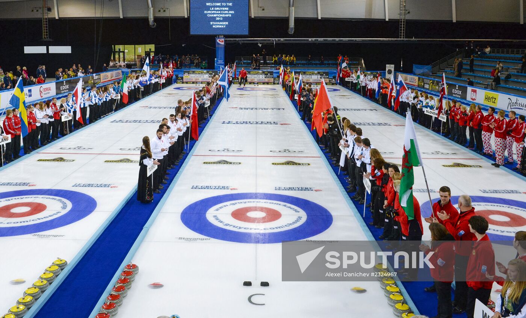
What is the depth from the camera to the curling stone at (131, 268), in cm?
788.7
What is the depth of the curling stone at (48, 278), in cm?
760.9
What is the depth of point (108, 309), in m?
6.652
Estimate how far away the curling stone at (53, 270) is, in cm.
784.0
